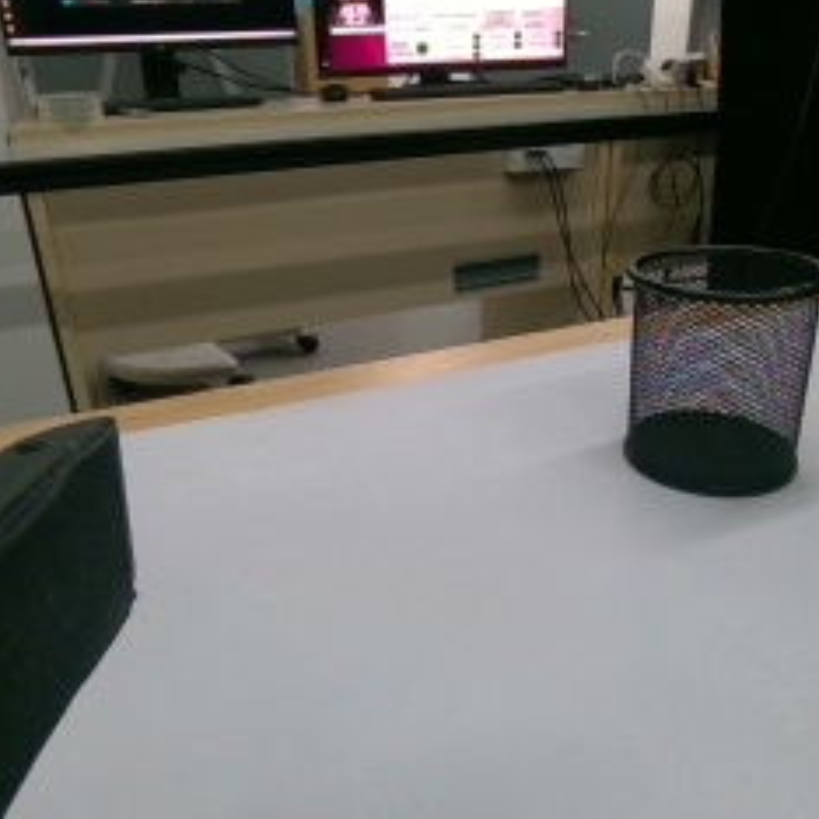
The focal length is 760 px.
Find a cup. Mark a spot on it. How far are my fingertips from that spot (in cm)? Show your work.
Where the fingertips would meet: pixel (468, 448), depth ≈ 11.4 cm
Cup: pixel (726, 369), depth ≈ 32.8 cm
Forward = object depth − fingertip depth = 32.8 − 11.4 = 21.4 cm
Right of the fingertips ≈ 13.0 cm
Down from the fingertips ≈ -2.0 cm
Distance = √(forward² + right² + down²) = √(21.4² + 13.0² + (-2.0)²) = 25.1 cm
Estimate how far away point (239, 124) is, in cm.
133.1
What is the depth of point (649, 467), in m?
0.368
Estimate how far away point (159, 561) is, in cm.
32.3
